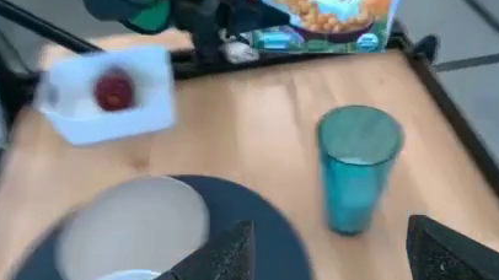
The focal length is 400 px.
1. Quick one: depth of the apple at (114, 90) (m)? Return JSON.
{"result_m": 0.651}
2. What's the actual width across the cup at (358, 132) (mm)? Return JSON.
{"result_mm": 70}
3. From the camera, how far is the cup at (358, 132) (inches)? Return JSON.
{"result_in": 17.4}
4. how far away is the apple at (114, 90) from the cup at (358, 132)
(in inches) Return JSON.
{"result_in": 16.8}
